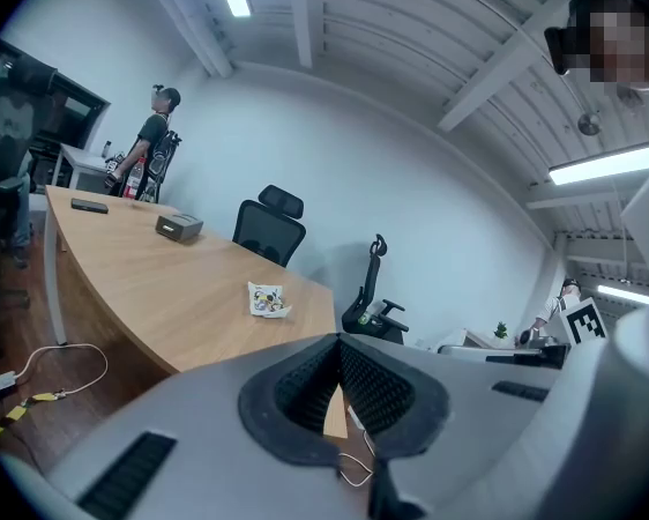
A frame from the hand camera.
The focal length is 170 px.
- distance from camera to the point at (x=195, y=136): 1.60 m
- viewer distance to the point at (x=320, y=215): 1.74 m
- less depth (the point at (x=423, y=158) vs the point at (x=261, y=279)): the point at (x=261, y=279)
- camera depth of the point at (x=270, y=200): 1.26 m
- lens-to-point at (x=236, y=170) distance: 1.67 m
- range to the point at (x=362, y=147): 1.63 m
